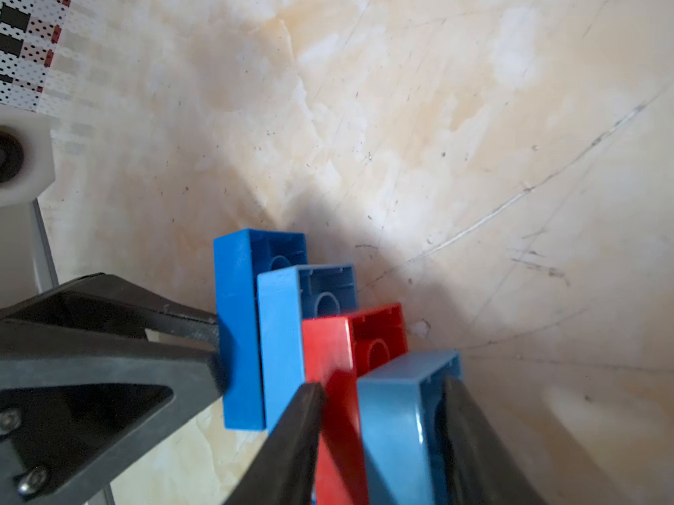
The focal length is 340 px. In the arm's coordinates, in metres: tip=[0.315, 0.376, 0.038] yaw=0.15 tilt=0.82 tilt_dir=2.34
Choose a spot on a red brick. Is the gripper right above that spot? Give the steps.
Red brick: at (333, 354)
Going straight down, the gripper lands at: (378, 409)
Gap right in the picture ~ -0.010 m
Gap up in the picture ~ 0.014 m
Picture right, in the arm's axes = (cos(yaw), sin(yaw)) = (cos(0.15), sin(0.15)) = (0.989, 0.149)
Picture up, in the arm's axes = (-sin(yaw), cos(yaw)) = (-0.149, 0.989)
Move = gap right * picture right + gap up * picture up = -0.010 * (0.989, 0.149) + 0.014 * (-0.149, 0.989) = (-0.012, 0.012) m
Goal = tip + move = (0.315, 0.376) + (-0.012, 0.012) = (0.303, 0.388) m
Length of the move = sqrt((-0.012)**2 + 0.012**2) = 0.017 m
Lined up (within 0.02 m)? 0.017 < 0.02, so yes
